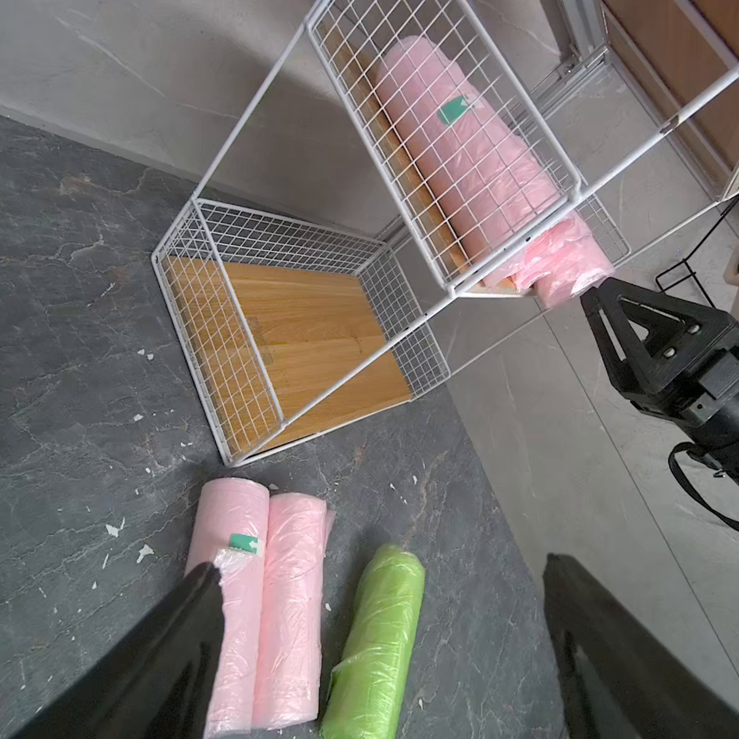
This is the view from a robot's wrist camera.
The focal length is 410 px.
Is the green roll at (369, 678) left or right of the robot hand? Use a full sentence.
In the photo, the green roll at (369, 678) is found to the left of the gripper.
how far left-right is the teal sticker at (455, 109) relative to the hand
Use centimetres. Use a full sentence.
The lateral shift required before the jaws line up with the teal sticker at (455, 109) is 3.9cm right.
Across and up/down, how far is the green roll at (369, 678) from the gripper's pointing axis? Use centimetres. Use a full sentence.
Aligning the claw with the green roll at (369, 678) in the gripper's frame takes 1.2cm left and 24.5cm down.
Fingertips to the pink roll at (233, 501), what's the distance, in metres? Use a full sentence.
The pink roll at (233, 501) lies roughly 0.225m from the fingertips.
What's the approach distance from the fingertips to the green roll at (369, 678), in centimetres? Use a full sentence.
For the fingertips to be even with the green roll at (369, 678), the arm must advance 10.6cm.
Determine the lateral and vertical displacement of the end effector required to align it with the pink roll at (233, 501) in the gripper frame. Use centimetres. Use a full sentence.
The in-plane displacement from the gripper axis to the pink roll at (233, 501) amounts to 10.6cm left and 12.8cm down.
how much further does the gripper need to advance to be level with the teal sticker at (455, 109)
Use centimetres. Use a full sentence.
Projected onto the approach axis, the distance from the fingertips to the teal sticker at (455, 109) comes to 20.0cm.
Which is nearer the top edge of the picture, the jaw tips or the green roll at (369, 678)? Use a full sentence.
The jaw tips are nearer the top of the picture than the green roll at (369, 678).
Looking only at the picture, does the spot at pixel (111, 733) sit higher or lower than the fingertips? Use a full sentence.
The spot at pixel (111, 733) is lower in the picture.
